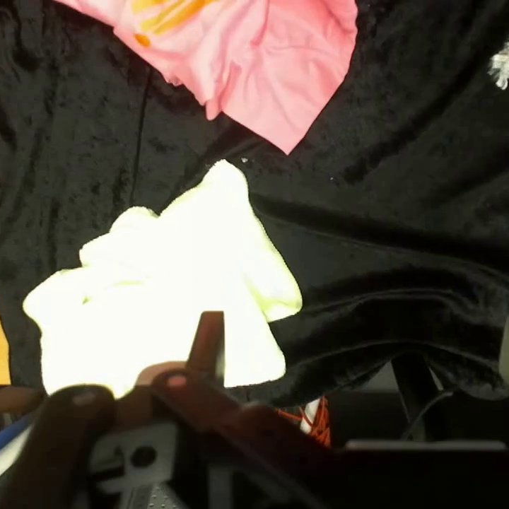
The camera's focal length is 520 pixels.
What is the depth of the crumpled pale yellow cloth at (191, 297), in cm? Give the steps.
True size ≈ 24.7 cm
Opposite edges: (41, 372), (279, 254)
Size in pixels = √((279 - 41)² + (372 - 254)²) = 266 px
Depth = focal length · true size / size in pixels = 520 · 24.7 / 266 = 48.3 cm
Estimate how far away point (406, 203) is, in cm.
43.2
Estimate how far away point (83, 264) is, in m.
0.457
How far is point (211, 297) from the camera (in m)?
0.436
